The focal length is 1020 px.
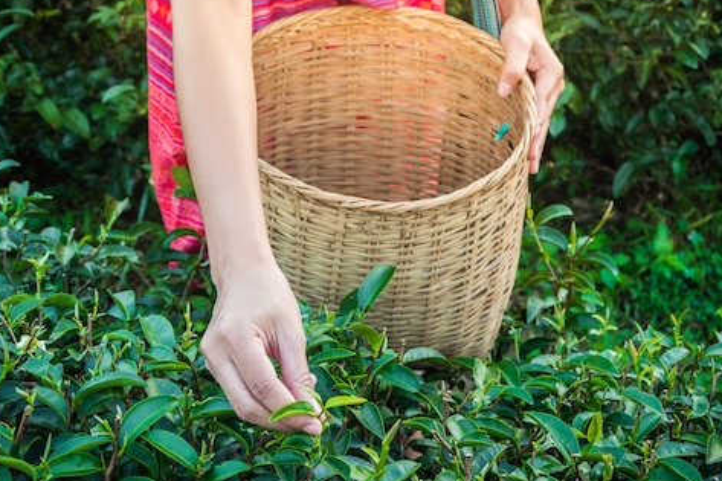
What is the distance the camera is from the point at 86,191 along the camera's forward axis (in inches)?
109

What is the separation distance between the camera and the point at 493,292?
1589mm

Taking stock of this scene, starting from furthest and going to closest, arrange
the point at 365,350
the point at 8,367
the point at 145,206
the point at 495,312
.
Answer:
the point at 145,206, the point at 495,312, the point at 365,350, the point at 8,367

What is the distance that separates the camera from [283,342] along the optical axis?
102 centimetres

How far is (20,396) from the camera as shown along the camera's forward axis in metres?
1.13

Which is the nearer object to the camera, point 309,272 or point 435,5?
point 309,272

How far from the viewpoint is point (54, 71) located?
2.66 metres

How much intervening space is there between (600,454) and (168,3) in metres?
0.93

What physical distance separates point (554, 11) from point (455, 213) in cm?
140

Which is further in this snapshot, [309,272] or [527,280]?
[527,280]

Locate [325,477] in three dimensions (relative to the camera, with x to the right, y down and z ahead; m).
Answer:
(-0.04, 0.26, 1.13)

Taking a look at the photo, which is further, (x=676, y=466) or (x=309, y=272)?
(x=309, y=272)

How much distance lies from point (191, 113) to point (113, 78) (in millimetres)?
1570

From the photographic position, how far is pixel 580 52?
269cm

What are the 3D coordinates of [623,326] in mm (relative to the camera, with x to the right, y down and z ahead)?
(633, 206, 2469)

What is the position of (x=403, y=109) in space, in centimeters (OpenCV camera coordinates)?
(8, -24, 187)

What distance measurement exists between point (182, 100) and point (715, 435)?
2.55 ft

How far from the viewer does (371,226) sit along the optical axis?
1.41 metres

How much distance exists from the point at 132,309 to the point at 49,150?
138 cm

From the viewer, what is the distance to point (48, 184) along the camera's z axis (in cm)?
278

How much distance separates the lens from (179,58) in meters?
1.16

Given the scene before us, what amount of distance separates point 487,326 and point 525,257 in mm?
1060

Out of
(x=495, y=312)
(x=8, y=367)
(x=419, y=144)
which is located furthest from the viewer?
(x=419, y=144)
